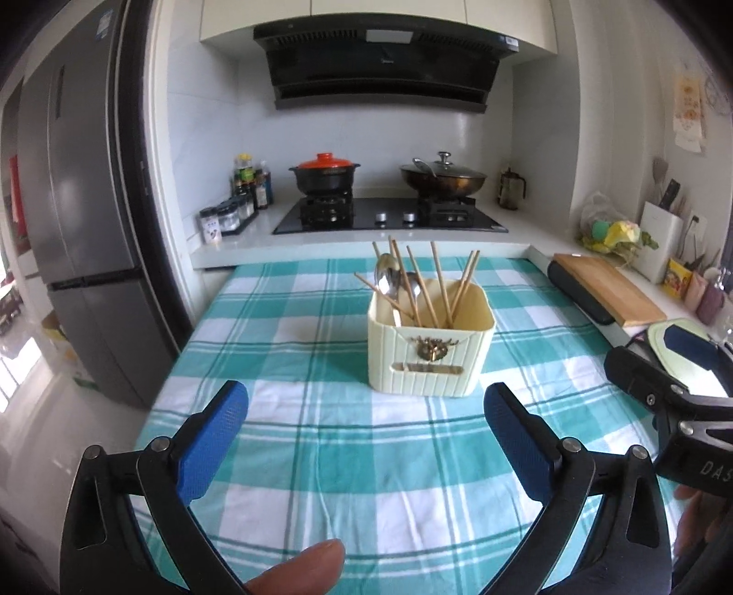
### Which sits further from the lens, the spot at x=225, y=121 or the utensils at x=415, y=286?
The spot at x=225, y=121.

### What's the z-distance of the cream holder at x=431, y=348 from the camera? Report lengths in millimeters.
333 millimetres.

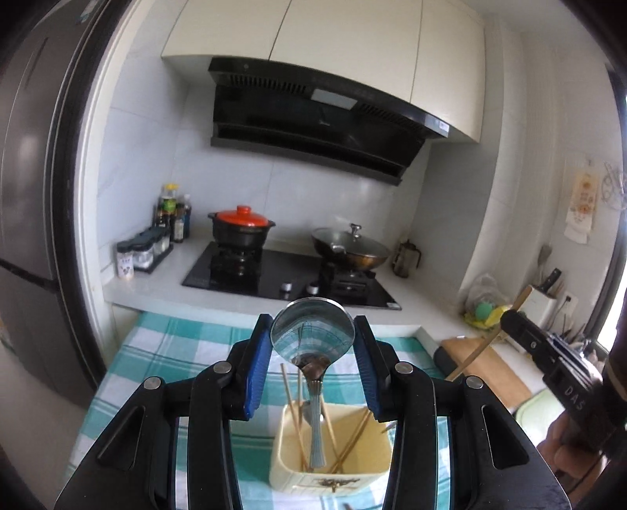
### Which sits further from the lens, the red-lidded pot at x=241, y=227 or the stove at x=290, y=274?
The stove.

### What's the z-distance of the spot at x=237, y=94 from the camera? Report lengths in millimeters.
719 millimetres.

